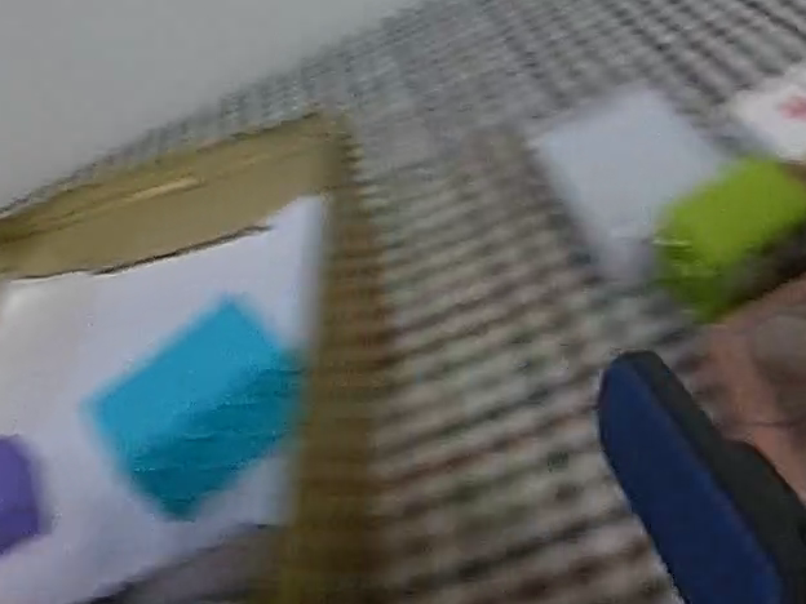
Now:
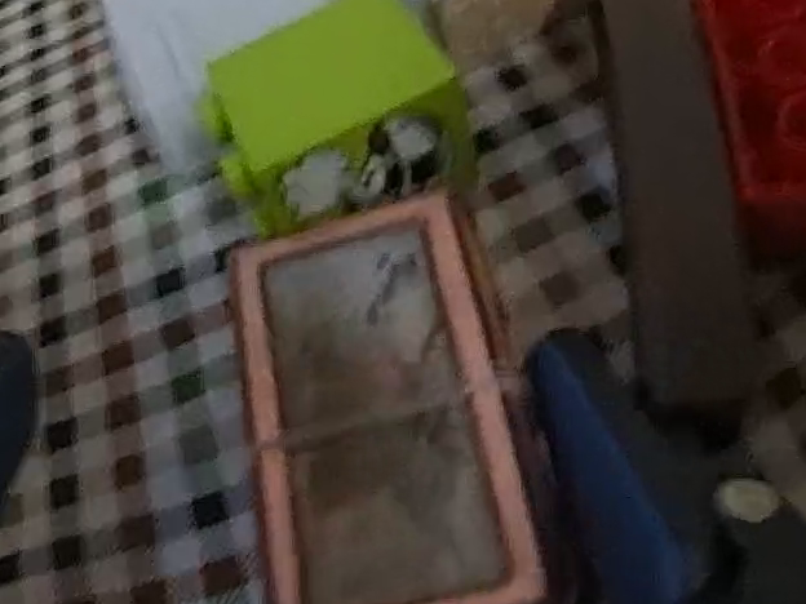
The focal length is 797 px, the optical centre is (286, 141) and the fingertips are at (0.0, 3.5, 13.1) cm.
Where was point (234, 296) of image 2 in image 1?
[704, 350]
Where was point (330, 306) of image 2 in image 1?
[780, 344]
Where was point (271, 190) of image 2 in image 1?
[712, 288]
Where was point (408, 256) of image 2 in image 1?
out of view
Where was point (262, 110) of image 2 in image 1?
[712, 233]
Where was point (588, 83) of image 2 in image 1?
out of view
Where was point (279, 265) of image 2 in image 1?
[749, 325]
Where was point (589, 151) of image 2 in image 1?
out of view
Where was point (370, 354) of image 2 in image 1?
out of view
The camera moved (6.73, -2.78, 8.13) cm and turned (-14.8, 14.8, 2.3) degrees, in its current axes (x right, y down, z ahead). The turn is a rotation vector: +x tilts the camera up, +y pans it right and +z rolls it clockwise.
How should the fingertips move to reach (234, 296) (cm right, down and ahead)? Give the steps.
In image 1: (704, 350)
Lens distortion: too large to triangulate
Estimated depth ≈ 13.3 cm
Right of the camera = (x − centre x) × depth ÷ focal length = (234 − 286) × 13.3 ÷ 797 = -0.9 cm
Down from the camera = (y − centre y) × depth ÷ focal length = (296 − 141) × 13.3 ÷ 797 = 2.6 cm
Offset = (right, down, depth) − fingertips = (-0.9, 2.6, 13.3) − (0.0, 3.5, 13.1) = (-0.9, -0.9, 0.2) cm
Between the fingers? yes
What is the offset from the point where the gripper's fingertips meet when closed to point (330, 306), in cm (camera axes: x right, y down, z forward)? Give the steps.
In image 1: (780, 344)
Lens distortion: too large to triangulate
Estimated depth ≈ 12.6 cm
Right of the camera = (x − centre x) × depth ÷ focal length = (330 − 286) × 12.6 ÷ 797 = 0.7 cm
Down from the camera = (y − centre y) × depth ÷ focal length = (306 − 141) × 12.6 ÷ 797 = 2.6 cm
Offset = (right, down, depth) − fingertips = (0.7, 2.6, 12.6) − (0.0, 3.5, 13.1) = (0.7, -0.9, -0.5) cm
Between the fingers? yes
